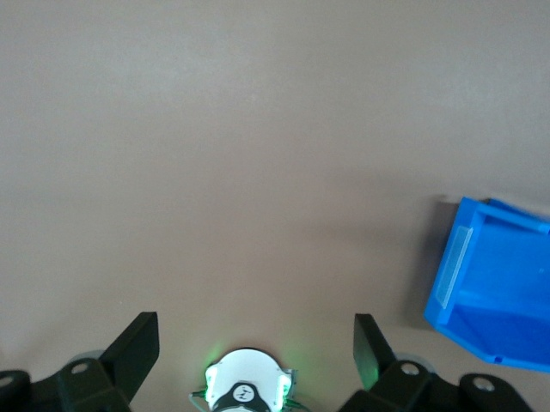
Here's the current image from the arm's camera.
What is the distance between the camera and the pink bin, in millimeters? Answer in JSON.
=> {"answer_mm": null}
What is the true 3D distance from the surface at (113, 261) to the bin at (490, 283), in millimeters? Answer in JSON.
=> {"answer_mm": 723}
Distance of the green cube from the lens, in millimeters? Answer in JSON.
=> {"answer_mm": null}
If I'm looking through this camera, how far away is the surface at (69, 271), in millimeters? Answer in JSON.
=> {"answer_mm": 682}
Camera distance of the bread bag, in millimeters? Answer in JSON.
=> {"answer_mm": null}
